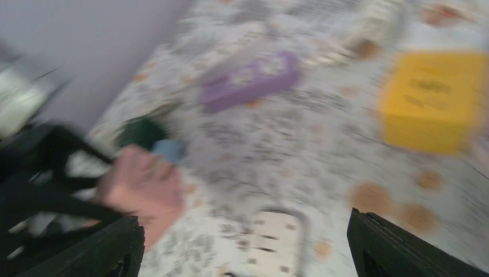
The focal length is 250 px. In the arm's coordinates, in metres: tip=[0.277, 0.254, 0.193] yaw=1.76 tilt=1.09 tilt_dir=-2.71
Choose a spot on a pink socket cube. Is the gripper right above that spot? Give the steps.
Pink socket cube: pixel (138, 188)
Spot straight below the gripper: (334, 276)
Offset right in the picture ≈ -0.113 m
Offset up in the picture ≈ 0.050 m
Picture right, in the arm's axes = (cos(yaw), sin(yaw)) = (cos(1.76), sin(1.76)) = (-0.188, 0.982)
Picture up, in the arm's axes = (-sin(yaw), cos(yaw)) = (-0.982, -0.188)
Move = offset right × picture right + offset up × picture up = -0.113 × (-0.188, 0.982) + 0.050 × (-0.982, -0.188) = (-0.028, -0.120) m
Goal = tip + move = (0.277, 0.254) + (-0.028, -0.120) = (0.249, 0.134) m
Distance to move = √((-0.028)² + (-0.120)²) = 0.123 m
Lined up (within 0.02 m)? 0.123 ≥ 0.02, so no
